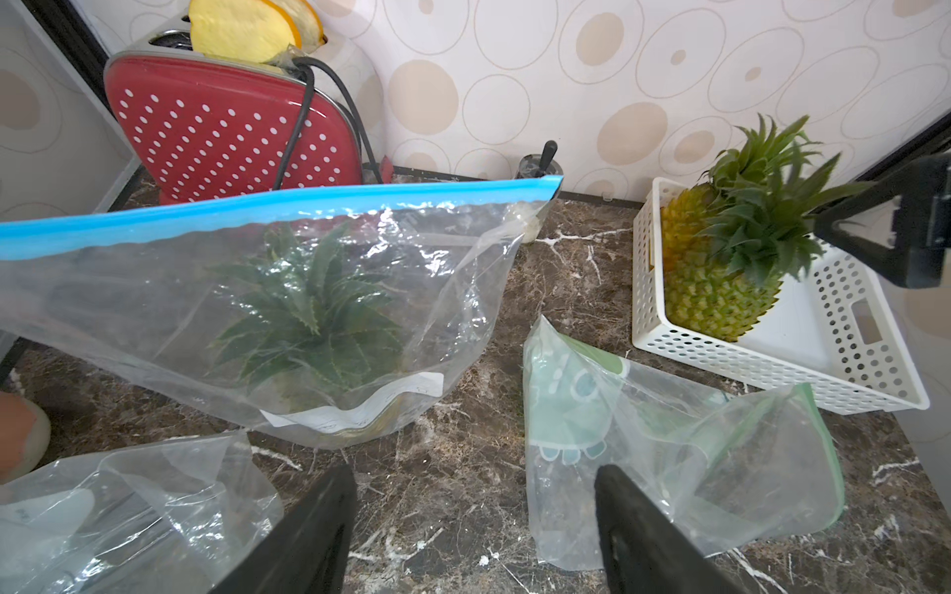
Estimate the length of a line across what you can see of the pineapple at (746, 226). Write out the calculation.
Actual size ≈ 15.5 cm
Endpoints: (701, 183), (798, 276)
Size in pixels = sqrt((798 - 701)^2 + (276 - 183)^2) = 134 px
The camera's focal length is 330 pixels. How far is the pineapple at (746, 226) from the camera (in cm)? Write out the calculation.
Depth = focal length * actual size / size in pixels = 330 * 15.5 / 134 = 38.2 cm
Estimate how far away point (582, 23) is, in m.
0.42
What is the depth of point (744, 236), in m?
0.38
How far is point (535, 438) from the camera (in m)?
0.37
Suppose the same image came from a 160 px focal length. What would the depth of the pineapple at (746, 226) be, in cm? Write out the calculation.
Depth = focal length * actual size / size in pixels = 160 * 15.5 / 134 = 18.5 cm
